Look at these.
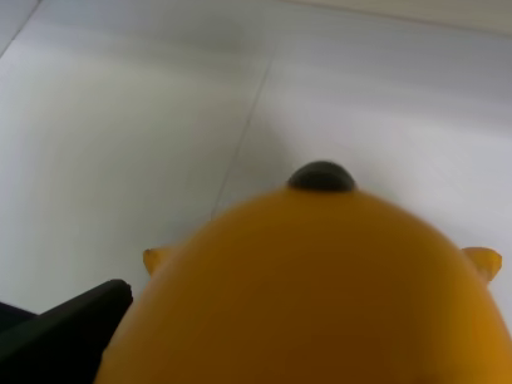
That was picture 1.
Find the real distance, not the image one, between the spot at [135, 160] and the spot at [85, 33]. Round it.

0.10 metres

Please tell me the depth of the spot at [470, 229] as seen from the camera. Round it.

0.16 metres

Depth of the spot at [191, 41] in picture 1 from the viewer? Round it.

0.23 metres

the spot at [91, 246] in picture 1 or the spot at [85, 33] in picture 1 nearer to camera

the spot at [91, 246] in picture 1

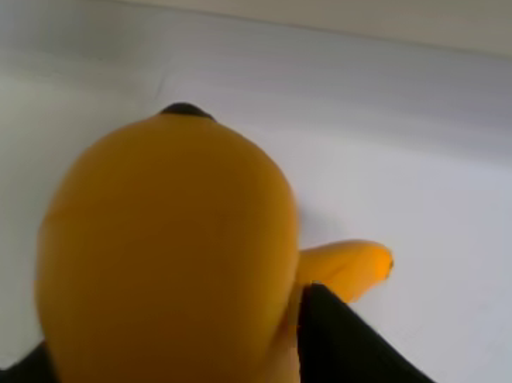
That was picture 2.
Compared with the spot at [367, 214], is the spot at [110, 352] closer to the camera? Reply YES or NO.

YES

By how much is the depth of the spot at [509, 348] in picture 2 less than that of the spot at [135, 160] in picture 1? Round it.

0.03 metres

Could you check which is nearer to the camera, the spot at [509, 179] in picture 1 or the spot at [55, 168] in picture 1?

the spot at [509, 179] in picture 1

